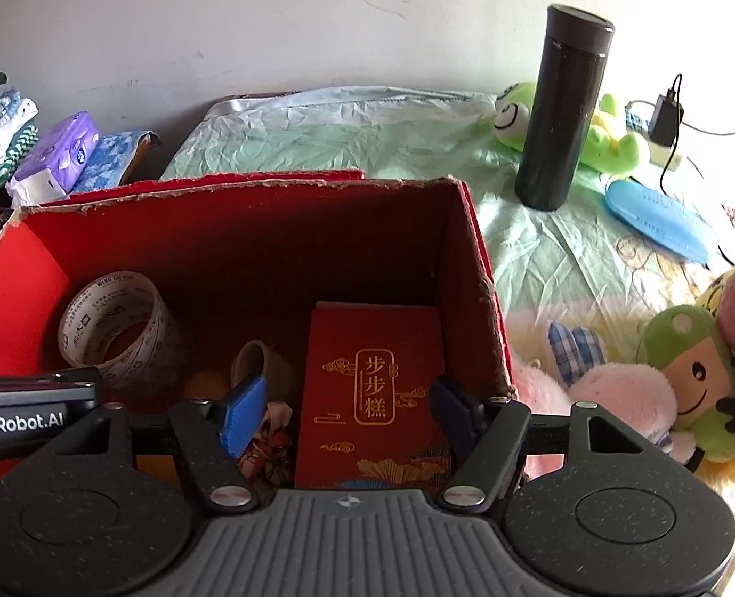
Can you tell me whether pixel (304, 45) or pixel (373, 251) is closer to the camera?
That would be pixel (373, 251).
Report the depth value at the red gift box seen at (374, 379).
The red gift box seen at (374, 379) sits about 221 millimetres away.
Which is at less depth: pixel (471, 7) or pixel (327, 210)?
Should be pixel (327, 210).
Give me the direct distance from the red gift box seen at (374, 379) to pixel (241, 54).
It's about 528 millimetres.
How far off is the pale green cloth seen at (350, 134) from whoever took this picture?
453 millimetres.
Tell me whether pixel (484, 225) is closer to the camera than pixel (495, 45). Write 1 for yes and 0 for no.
1
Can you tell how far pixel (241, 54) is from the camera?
Somewhere near 493 millimetres.
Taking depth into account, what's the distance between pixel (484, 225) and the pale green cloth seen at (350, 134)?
Looks like 205 millimetres.
